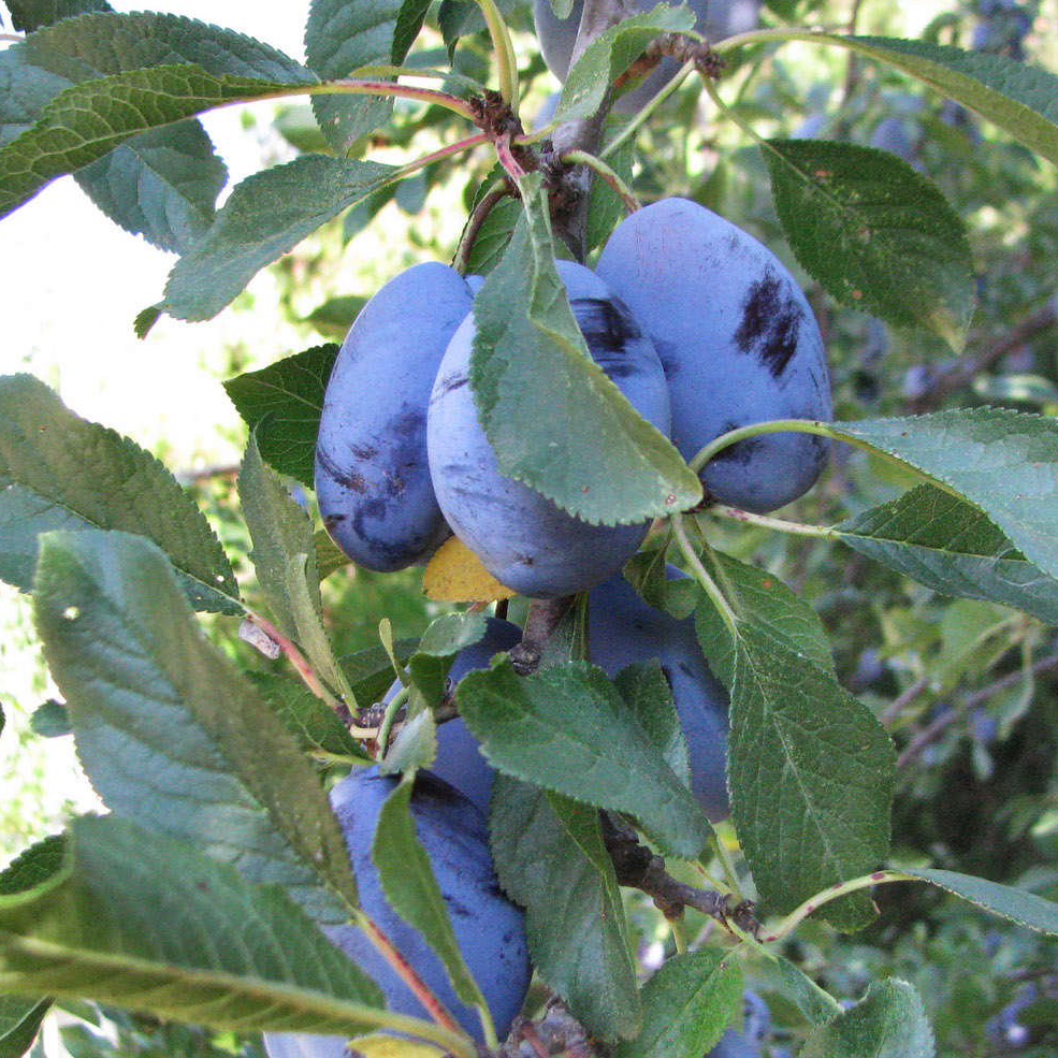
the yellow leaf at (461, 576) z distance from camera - 11.5 inches.
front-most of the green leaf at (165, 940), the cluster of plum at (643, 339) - The green leaf.
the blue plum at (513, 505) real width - 1.4 inches.
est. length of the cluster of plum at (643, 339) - 3.3 inches.
